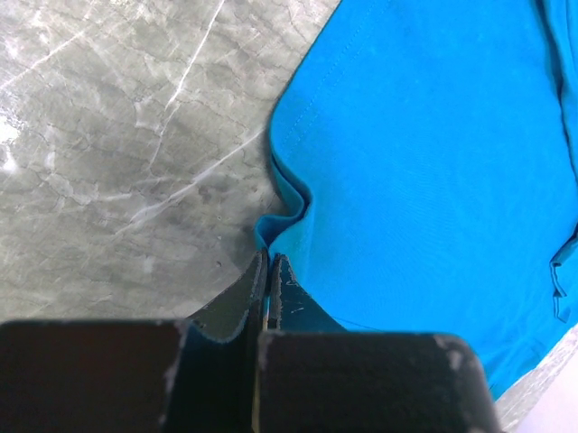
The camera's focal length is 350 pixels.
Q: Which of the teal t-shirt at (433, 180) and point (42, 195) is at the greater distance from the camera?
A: The farther one is the teal t-shirt at (433, 180).
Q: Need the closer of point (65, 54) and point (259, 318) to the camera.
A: The closer one is point (259, 318).
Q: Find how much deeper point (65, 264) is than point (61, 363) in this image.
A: Point (65, 264) is farther by 10.9cm.
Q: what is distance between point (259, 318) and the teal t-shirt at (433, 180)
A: Roughly 18.8cm in a straight line.
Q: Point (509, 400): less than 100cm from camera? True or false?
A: True.
